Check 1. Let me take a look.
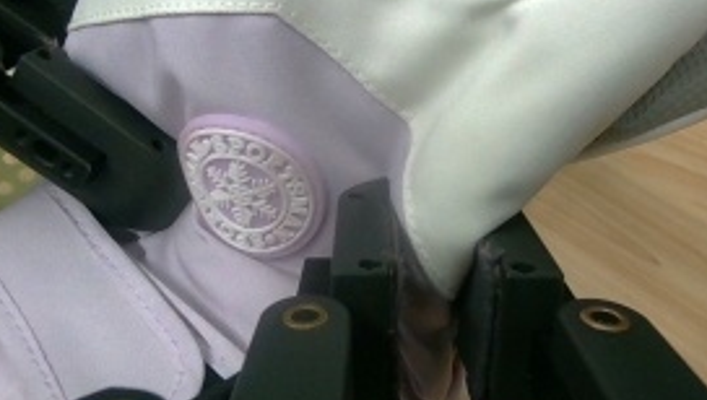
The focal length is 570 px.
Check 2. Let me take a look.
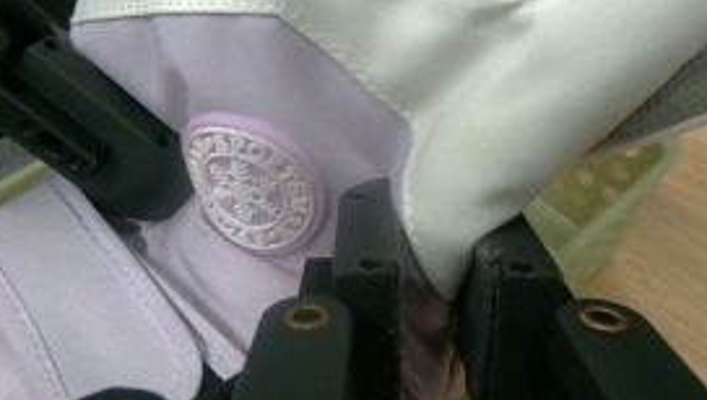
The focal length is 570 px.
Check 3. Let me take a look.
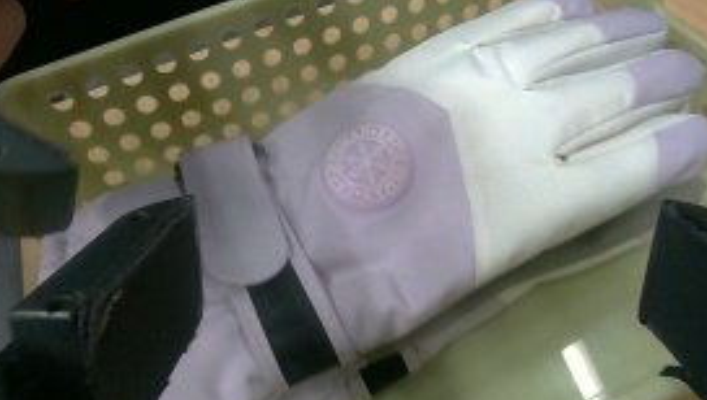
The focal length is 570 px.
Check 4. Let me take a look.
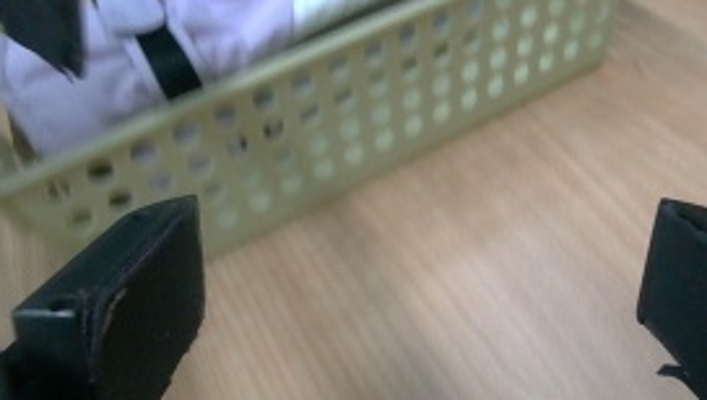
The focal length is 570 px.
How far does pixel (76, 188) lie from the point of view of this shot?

183 mm.

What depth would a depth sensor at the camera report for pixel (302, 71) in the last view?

197 mm.

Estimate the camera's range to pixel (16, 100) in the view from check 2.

107 mm.

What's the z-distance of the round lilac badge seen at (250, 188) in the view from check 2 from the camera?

95 mm.

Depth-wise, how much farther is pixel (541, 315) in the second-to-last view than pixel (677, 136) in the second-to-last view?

32 mm.

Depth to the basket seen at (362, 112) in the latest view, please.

225 mm.

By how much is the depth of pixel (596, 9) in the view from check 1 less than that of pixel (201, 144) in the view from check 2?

23 mm.

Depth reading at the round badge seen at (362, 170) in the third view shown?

184 mm.

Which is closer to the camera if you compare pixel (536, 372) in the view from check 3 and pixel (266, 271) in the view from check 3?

Pixel (266, 271) in the view from check 3.

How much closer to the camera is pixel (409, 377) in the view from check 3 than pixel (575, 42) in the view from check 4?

58 mm.

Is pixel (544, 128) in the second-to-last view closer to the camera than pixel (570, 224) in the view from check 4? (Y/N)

Y.

